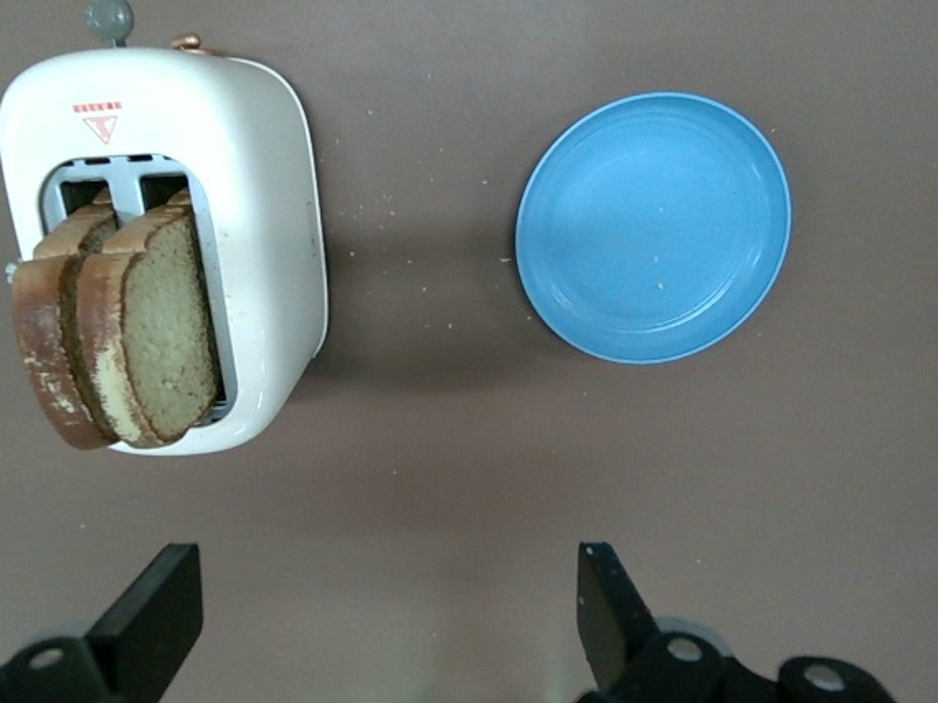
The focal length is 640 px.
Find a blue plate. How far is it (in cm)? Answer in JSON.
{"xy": [653, 225], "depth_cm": 47.8}
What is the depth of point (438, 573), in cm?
58.3
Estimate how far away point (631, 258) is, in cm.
48.5
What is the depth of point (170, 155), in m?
0.314
